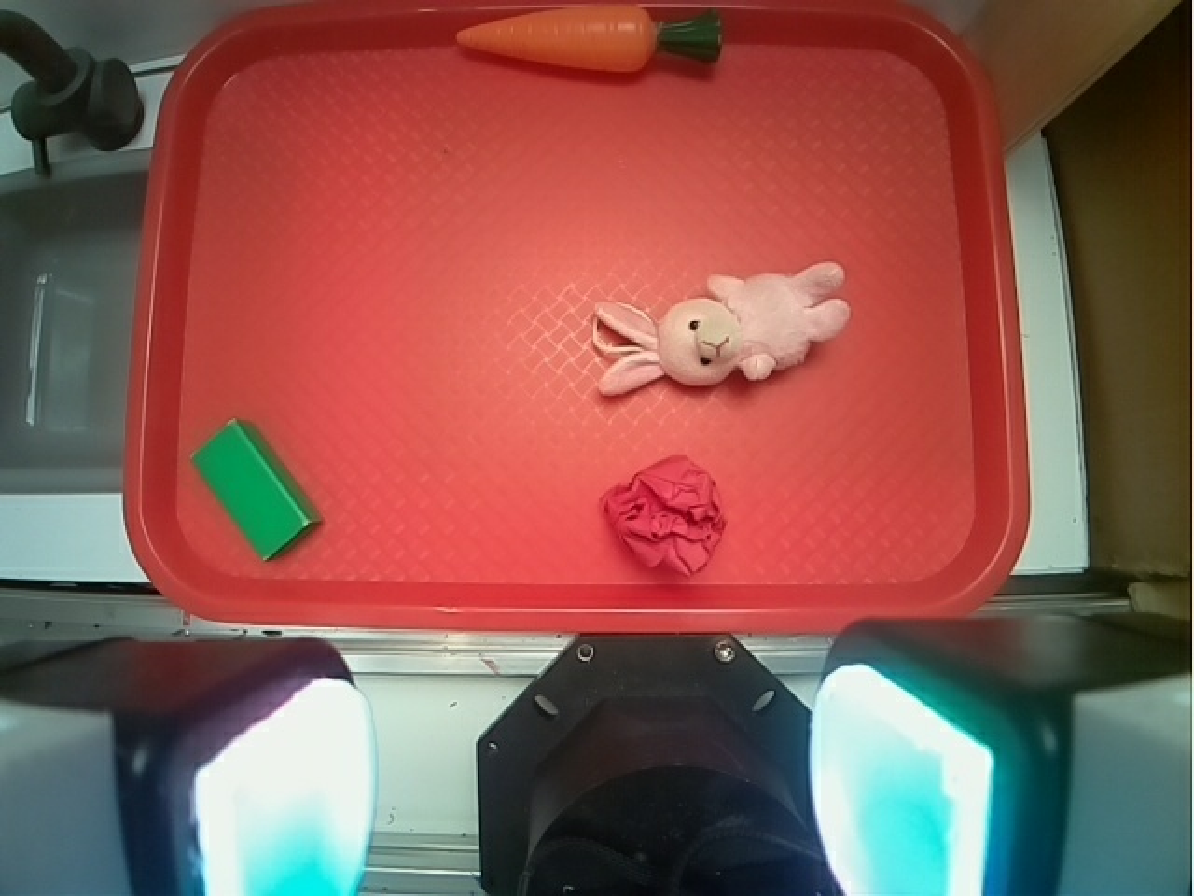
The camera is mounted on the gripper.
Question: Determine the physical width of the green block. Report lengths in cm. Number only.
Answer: 3.4

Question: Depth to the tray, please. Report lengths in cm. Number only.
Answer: 27.1

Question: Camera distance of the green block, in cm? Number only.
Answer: 27.7

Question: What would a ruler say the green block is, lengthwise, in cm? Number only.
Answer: 6.2

